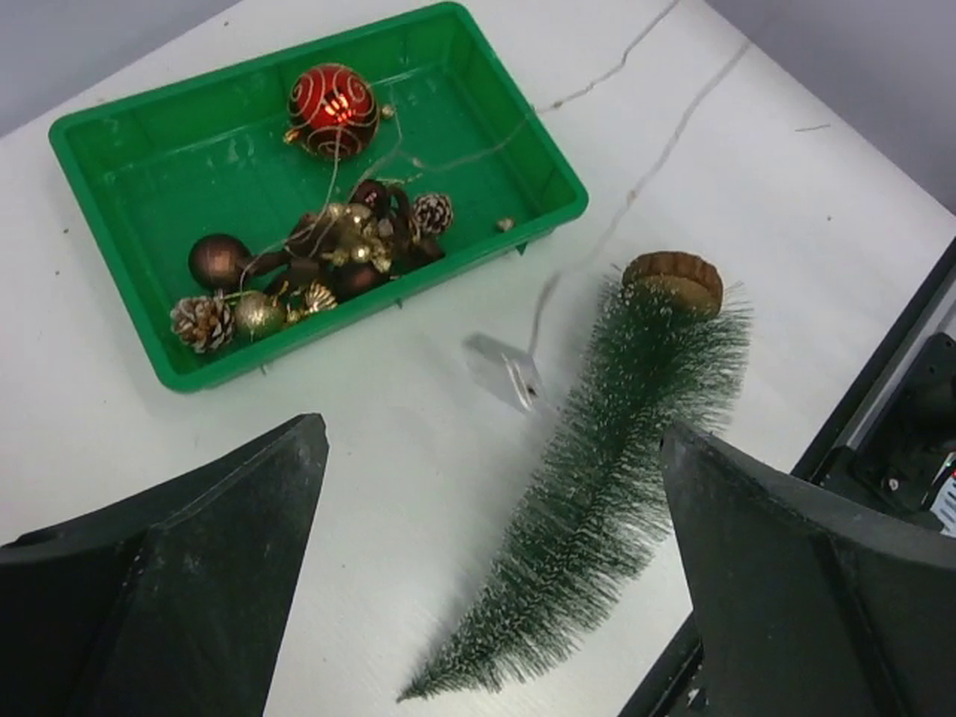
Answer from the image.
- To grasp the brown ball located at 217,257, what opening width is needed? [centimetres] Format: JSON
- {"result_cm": 4.2}
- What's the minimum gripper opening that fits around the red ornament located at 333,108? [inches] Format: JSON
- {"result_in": 2.9}
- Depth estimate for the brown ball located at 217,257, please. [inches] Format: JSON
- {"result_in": 17.9}
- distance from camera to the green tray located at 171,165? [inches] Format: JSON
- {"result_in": 20.3}
